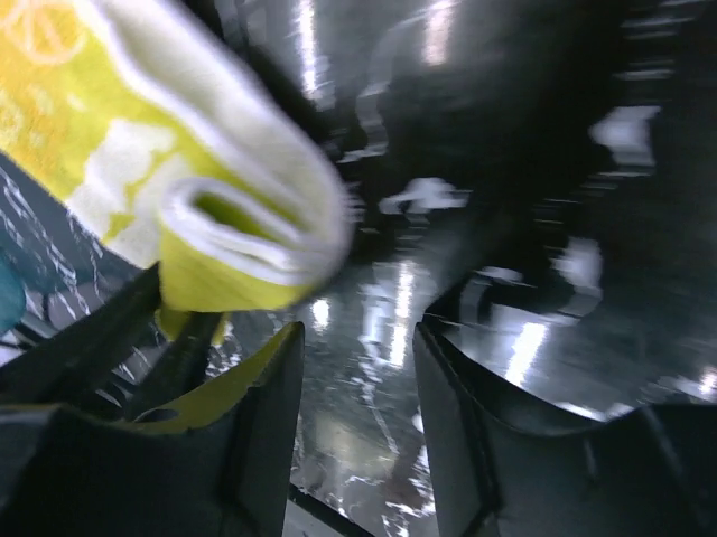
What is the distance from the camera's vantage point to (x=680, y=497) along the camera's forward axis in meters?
0.032

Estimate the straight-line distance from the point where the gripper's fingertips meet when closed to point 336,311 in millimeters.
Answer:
25

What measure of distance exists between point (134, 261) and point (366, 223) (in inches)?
4.86

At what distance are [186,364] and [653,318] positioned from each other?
15.2 centimetres

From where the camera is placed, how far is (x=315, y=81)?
0.114m

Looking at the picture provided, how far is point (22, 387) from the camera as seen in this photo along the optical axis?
0.138 m

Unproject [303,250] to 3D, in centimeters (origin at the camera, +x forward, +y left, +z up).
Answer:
(13.4, 1.8, 0.7)

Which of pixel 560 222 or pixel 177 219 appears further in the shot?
pixel 177 219

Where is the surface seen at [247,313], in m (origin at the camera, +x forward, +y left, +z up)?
(0.211, 0.056, -0.019)

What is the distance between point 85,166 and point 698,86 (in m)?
0.192

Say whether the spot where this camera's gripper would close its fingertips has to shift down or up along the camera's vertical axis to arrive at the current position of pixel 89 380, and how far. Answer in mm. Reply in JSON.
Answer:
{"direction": "down", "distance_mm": 19}

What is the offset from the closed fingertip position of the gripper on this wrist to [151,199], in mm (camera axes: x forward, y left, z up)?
(11, 76, 46)

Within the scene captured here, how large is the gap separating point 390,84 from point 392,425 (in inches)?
3.04

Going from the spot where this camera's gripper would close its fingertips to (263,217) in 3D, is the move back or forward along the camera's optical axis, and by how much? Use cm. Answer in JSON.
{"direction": "back", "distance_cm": 1.8}

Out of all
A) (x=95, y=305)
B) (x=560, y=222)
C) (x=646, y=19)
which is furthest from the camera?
(x=95, y=305)

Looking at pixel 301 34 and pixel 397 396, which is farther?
pixel 301 34

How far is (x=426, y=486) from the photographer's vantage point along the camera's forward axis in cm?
5.5

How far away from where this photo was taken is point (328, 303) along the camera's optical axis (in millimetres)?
171

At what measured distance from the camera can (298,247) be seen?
0.437ft

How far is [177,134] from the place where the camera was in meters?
0.130

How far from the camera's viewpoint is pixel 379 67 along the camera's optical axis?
0.103 meters

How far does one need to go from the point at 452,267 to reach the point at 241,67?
3.20 inches

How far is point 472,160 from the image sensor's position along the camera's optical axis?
0.105 meters

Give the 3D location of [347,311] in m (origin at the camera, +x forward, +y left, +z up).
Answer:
(0.168, 0.006, -0.015)

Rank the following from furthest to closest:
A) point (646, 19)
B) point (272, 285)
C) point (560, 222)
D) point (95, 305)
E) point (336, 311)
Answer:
point (95, 305), point (336, 311), point (272, 285), point (560, 222), point (646, 19)

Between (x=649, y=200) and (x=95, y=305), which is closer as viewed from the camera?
(x=649, y=200)
